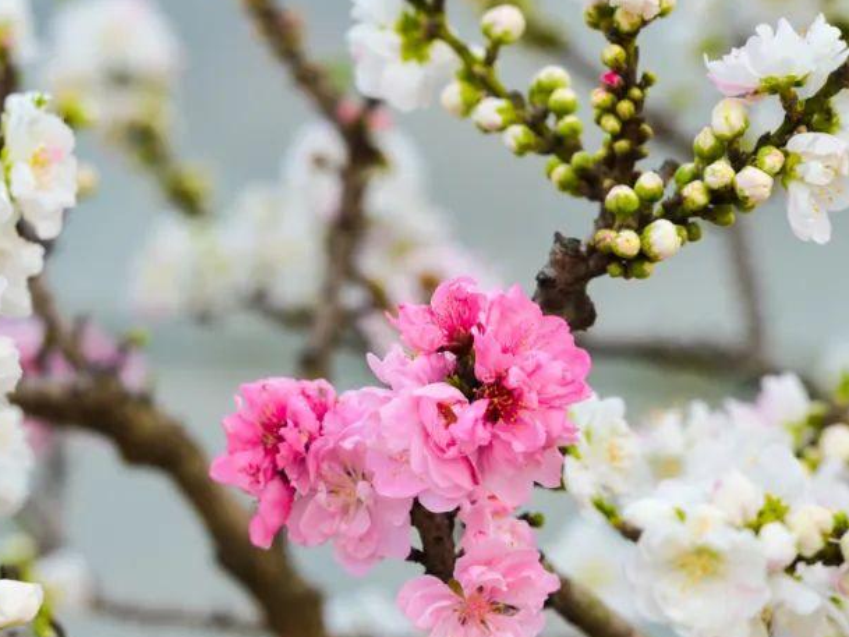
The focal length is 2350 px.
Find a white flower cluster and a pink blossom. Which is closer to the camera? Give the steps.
White flower cluster: pixel (753, 506), depth ≈ 57.6 cm
Pink blossom: pixel (526, 393), depth ≈ 51.9 cm
Comparison: 51.9 < 57.6
Closer: pink blossom
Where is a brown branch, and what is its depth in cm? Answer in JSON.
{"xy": [230, 551], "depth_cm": 78.9}
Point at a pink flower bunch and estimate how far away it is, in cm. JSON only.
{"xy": [427, 457], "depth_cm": 51.2}
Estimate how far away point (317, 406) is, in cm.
53.9
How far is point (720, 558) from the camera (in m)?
0.566
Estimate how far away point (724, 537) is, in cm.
56.2
